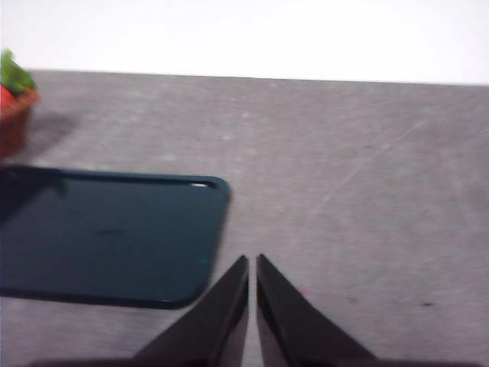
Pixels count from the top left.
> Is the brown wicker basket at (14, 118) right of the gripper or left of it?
left
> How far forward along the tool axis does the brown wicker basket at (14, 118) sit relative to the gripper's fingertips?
roughly 0.288m
